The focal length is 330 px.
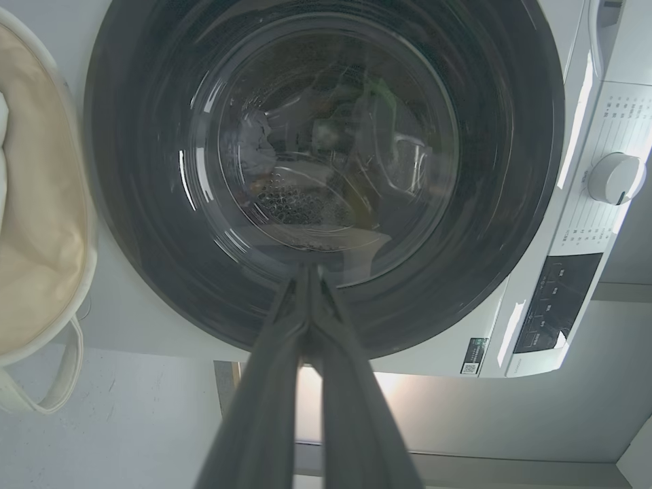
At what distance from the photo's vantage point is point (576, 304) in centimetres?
37.9

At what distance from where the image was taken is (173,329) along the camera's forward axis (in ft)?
1.205

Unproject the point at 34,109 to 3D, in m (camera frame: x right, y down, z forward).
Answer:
(-0.259, -0.121, 0.276)

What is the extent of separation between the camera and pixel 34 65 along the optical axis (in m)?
0.261

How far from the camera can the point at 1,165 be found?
274 millimetres

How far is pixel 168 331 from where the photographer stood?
1.208 ft

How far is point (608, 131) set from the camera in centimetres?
28.3

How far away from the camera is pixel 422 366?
446 millimetres

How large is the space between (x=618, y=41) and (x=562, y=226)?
0.165 meters

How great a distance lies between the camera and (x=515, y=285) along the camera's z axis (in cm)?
37.7

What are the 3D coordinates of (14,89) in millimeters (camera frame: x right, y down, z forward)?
(-261, -130, 256)

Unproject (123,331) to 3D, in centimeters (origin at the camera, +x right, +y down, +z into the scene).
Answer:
(-23.0, 9.9, 37.0)

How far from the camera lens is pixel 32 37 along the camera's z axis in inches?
9.71
